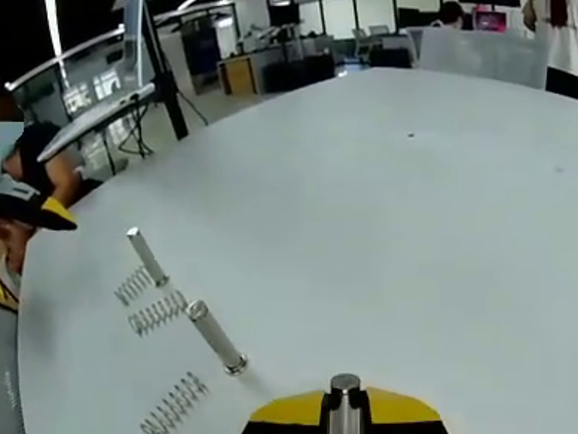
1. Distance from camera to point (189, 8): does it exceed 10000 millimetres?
nope
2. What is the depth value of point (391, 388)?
about 146 millimetres
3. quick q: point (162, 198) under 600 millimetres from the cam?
yep
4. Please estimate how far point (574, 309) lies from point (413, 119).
about 416 millimetres
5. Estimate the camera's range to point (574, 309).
about 142 millimetres
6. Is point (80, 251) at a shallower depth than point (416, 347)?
nope
